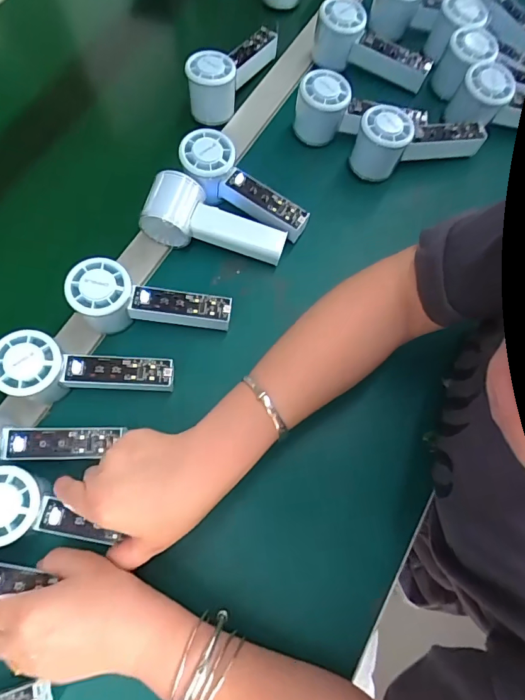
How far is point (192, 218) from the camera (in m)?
0.438
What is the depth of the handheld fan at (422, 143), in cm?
51.0
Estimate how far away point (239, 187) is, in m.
0.447
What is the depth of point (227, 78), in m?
0.514
